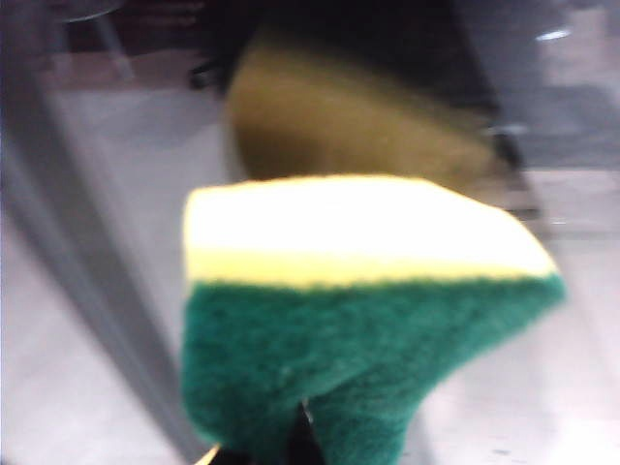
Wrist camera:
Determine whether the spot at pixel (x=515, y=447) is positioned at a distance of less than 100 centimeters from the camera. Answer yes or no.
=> Yes
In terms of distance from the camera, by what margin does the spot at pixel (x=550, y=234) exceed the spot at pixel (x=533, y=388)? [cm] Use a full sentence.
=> How much farther the spot at pixel (x=550, y=234) is than the spot at pixel (x=533, y=388) from the camera: 17.8 centimeters.
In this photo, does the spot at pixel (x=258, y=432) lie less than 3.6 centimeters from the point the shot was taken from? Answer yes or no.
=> No
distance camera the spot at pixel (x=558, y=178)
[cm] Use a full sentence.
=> By my estimate, the spot at pixel (x=558, y=178) is 86.6 centimeters from the camera.
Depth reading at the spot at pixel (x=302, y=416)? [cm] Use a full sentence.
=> The distance from the camera to the spot at pixel (x=302, y=416) comes out to 8.7 centimeters.
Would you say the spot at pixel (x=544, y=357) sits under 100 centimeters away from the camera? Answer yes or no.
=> Yes
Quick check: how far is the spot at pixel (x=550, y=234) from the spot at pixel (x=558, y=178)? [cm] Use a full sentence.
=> The straight-line distance between the spot at pixel (x=550, y=234) and the spot at pixel (x=558, y=178) is 14.6 centimeters.
